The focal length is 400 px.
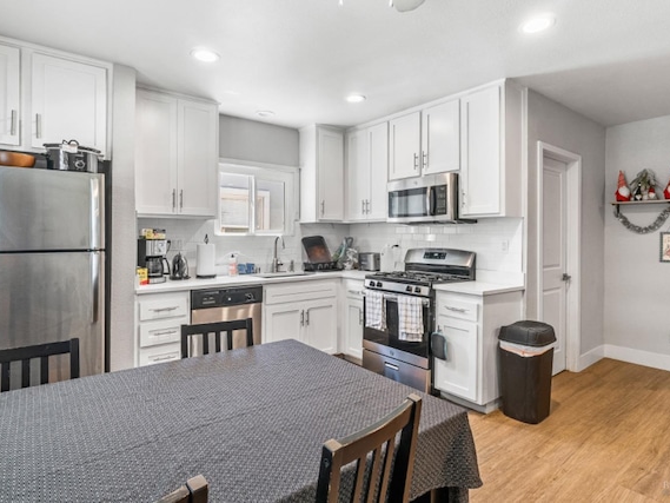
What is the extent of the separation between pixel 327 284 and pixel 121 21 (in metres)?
2.66

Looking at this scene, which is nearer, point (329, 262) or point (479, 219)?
point (479, 219)

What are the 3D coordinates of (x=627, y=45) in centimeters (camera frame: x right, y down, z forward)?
(182, -128, 254)

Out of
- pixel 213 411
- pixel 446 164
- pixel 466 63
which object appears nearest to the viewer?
pixel 213 411

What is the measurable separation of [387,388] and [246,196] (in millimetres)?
3174

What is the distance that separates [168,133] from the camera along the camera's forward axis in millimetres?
3296

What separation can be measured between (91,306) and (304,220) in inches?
95.1

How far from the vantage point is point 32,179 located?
2.28m

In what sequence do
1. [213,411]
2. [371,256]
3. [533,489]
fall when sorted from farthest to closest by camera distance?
1. [371,256]
2. [533,489]
3. [213,411]

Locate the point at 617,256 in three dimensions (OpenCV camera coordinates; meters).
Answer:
(3.02, 0.05, 4.36)

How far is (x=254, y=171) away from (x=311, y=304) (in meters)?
1.54

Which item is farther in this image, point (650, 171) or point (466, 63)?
point (650, 171)

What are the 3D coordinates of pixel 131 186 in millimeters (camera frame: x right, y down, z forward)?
(-1455, -463, 2843)

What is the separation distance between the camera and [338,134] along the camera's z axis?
451cm

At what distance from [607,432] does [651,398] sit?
950 millimetres

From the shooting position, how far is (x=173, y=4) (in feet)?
6.80

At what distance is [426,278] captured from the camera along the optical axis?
11.2ft

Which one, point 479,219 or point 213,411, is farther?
point 479,219

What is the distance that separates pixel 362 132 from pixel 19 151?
9.87 ft

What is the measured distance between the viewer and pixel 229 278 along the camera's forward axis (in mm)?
3625

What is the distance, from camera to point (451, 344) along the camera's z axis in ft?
10.2

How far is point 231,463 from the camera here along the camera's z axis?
3.18 feet

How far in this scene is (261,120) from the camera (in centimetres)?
420
